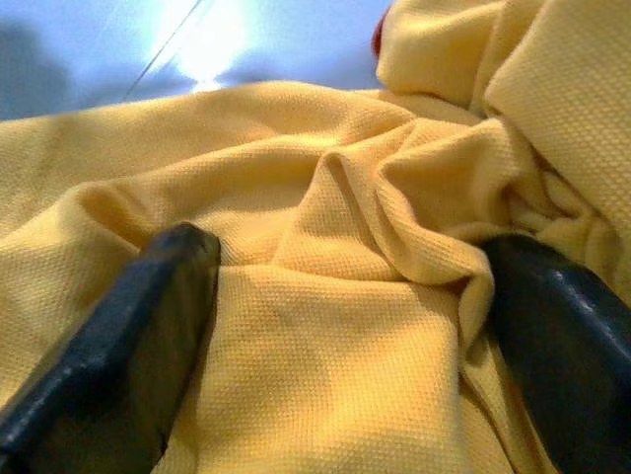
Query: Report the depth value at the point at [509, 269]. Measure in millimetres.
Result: 78 millimetres
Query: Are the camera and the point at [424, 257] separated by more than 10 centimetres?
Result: No
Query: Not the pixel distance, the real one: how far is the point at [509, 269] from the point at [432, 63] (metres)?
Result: 0.053 metres
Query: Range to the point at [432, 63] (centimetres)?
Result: 9.8 centimetres
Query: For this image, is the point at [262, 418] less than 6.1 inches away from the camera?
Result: Yes
